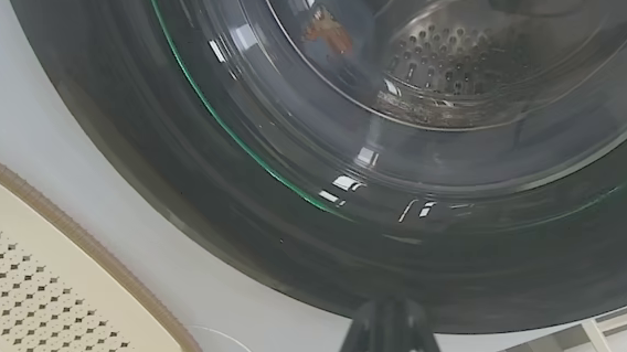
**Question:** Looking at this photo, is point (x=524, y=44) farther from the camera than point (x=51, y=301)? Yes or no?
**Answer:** no

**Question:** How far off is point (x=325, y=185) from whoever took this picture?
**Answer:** ~34.7 centimetres

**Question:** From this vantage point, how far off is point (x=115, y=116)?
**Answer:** ~33.1 centimetres

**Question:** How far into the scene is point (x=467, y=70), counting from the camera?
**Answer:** ~34.1 centimetres

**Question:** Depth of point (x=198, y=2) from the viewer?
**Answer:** ~31.4 centimetres

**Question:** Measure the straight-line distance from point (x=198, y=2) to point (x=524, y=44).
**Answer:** ~19.1 centimetres

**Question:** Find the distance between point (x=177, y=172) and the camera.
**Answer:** ~34.6 centimetres

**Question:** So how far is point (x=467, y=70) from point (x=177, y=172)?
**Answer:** ~19.1 centimetres

